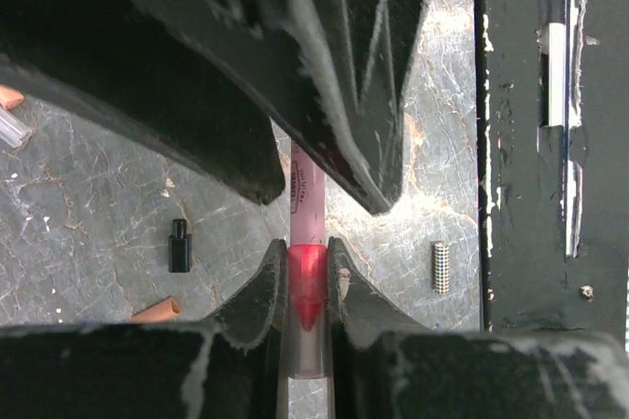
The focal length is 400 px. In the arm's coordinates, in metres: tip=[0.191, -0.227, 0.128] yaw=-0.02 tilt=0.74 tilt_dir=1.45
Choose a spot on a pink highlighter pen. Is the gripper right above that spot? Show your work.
Pink highlighter pen: at (307, 253)
Where the gripper would land: (293, 198)
Gap right in the image ≈ -0.003 m
Gap up in the image ≈ 0.006 m (measured in the arm's xy plane; from this camera angle, the point appears below the landing spot)
Image right, in the arm's axes = (cos(yaw), sin(yaw)) = (cos(-0.02), sin(-0.02)) = (1.000, -0.020)
Image up, in the arm's axes = (-sin(yaw), cos(yaw)) = (0.020, 1.000)
Move = gap right × image right + gap up × image up = -0.003 × (1.000, -0.020) + 0.006 × (0.020, 1.000) = (-0.003, 0.006) m
New position = tip + move = (0.191, -0.227) + (-0.003, 0.006) = (0.188, -0.221) m
Distance to move = √((-0.003)² + 0.006²) = 0.007 m
Lined up (within 0.02 m)? 0.007 < 0.02, so yes
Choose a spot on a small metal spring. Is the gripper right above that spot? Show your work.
Small metal spring: at (439, 246)
Where the gripper would land: (293, 198)
Gap right in the image ≈ 0.103 m
Gap up in the image ≈ -0.037 m
Image right, in the arm's axes = (cos(yaw), sin(yaw)) = (cos(-0.02), sin(-0.02)) = (1.000, -0.020)
Image up, in the arm's axes = (-sin(yaw), cos(yaw)) = (0.020, 1.000)
Move = gap right × image right + gap up × image up = 0.103 × (1.000, -0.020) + (-0.037) × (0.020, 1.000) = (0.102, -0.039) m
New position = tip + move = (0.191, -0.227) + (0.102, -0.039) = (0.293, -0.266) m
Distance to move = √(0.102² + (-0.039)²) = 0.109 m
Lined up (within 0.02 m)? 0.109 ≥ 0.02, so no
